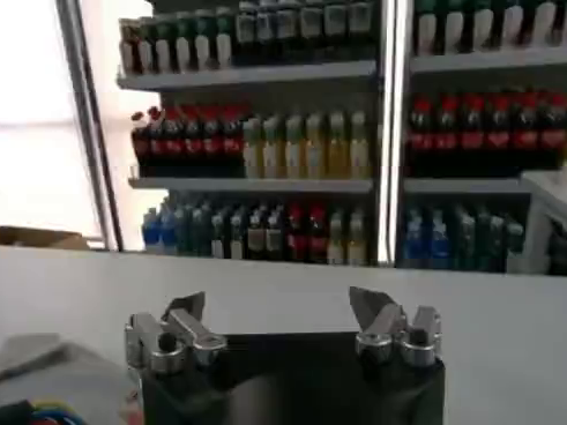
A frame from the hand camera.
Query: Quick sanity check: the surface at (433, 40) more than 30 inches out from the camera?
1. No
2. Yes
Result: 2.
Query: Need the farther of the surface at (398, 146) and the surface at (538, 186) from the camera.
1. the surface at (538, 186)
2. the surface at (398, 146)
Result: 2.
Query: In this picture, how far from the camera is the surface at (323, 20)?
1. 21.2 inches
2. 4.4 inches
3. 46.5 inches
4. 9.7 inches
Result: 3.
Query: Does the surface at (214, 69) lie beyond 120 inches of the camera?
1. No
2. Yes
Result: 1.
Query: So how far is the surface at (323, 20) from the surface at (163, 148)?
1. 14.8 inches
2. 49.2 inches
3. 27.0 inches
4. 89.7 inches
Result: 3.
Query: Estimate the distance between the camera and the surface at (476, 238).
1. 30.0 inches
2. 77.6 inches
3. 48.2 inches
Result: 3.
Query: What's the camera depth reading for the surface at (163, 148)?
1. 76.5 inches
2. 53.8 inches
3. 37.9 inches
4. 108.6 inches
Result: 2.
